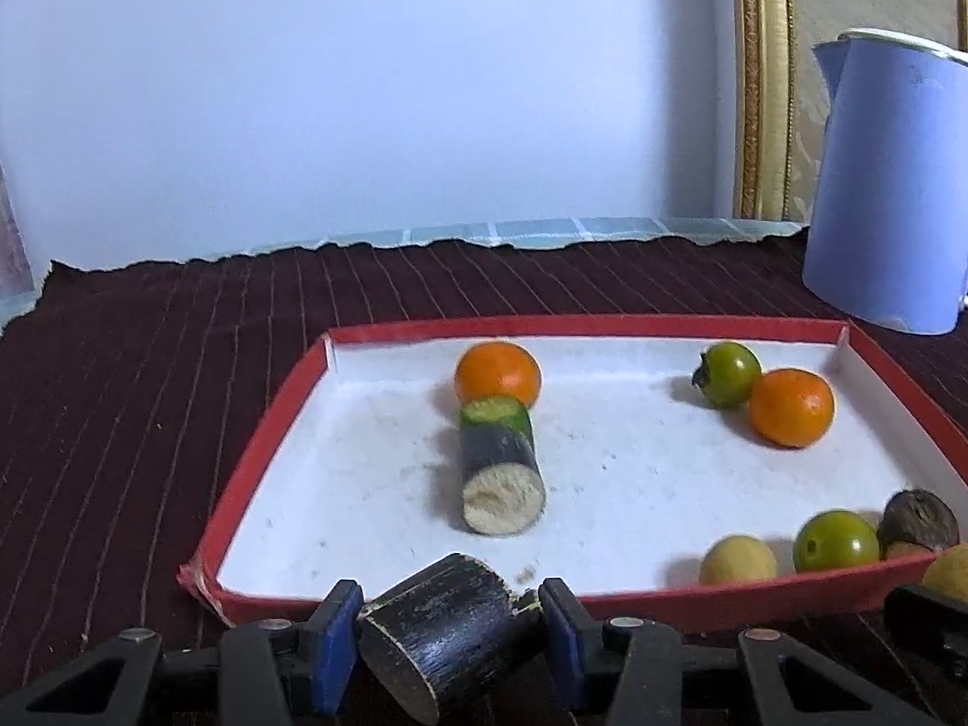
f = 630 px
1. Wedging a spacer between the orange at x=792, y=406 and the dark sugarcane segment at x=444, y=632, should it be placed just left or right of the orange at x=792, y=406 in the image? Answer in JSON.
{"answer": "left"}
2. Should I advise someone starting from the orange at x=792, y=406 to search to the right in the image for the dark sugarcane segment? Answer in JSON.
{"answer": "no"}
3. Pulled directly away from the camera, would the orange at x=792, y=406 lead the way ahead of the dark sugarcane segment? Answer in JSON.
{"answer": "yes"}
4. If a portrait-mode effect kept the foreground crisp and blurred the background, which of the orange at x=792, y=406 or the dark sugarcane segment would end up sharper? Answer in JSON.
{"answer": "the dark sugarcane segment"}
